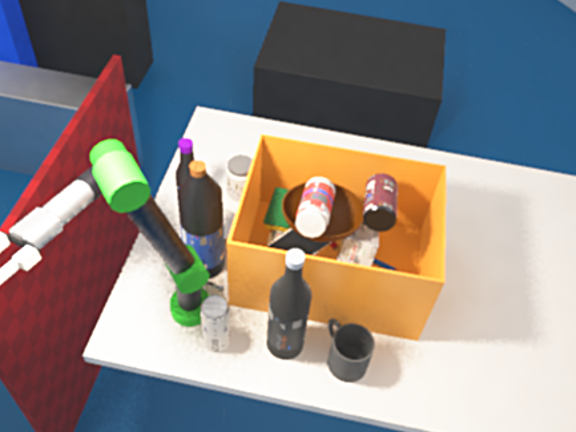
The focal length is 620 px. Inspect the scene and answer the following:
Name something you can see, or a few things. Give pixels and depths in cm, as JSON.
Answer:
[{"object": "bottle", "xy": [202, 217], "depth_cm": 118.2}, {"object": "jar", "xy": [237, 176], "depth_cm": 142.1}, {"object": "can", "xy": [216, 323], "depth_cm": 115.1}]

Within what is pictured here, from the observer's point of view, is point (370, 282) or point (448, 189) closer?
point (370, 282)

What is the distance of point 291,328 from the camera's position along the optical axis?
114.3 centimetres

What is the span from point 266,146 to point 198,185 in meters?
0.25

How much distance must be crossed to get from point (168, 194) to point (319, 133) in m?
0.44

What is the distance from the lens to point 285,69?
2537 millimetres

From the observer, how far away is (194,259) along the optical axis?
116.1 centimetres

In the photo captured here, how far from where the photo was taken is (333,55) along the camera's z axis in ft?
8.60

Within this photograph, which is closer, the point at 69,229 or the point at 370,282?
the point at 370,282

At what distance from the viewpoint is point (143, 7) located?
2.70 metres

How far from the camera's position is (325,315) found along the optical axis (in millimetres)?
1273

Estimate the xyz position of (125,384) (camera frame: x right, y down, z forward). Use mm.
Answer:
(-506, 526, 1953)

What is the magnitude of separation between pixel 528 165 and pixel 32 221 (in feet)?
7.38

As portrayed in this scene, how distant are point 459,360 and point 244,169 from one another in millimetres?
621

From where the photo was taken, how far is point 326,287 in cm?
119.5

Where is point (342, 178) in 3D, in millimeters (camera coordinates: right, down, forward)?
(122, -83, 1385)

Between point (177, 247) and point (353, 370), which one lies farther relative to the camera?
point (353, 370)

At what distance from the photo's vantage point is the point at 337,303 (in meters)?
1.23
